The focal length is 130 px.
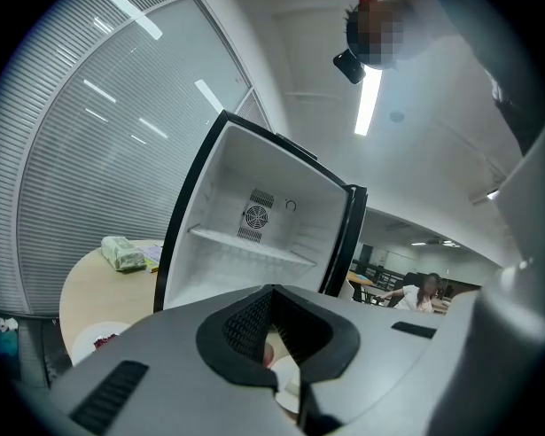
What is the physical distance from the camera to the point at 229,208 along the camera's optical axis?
44.3 centimetres

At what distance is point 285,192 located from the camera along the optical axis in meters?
0.51

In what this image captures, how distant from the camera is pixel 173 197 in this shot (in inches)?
32.52

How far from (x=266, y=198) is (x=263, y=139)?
249 mm

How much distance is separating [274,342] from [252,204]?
1.430 feet

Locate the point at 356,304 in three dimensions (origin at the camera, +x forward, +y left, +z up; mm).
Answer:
(69, -54, -56)

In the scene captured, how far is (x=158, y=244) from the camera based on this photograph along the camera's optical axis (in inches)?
22.16

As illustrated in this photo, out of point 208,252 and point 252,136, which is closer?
point 252,136

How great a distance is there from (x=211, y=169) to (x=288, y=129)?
2465 millimetres

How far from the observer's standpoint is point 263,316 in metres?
0.09

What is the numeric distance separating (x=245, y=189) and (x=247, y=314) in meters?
0.43

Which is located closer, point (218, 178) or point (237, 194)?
point (218, 178)

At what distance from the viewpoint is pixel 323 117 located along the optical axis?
199.4cm

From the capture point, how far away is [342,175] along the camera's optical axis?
2606mm

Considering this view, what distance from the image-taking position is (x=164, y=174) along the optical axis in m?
0.72

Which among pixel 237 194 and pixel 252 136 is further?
pixel 237 194

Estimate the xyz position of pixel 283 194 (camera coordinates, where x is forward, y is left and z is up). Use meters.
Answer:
(0.518, -0.042, 0.092)

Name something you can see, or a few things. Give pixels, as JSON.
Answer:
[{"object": "wire shelf", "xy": [253, 245]}]
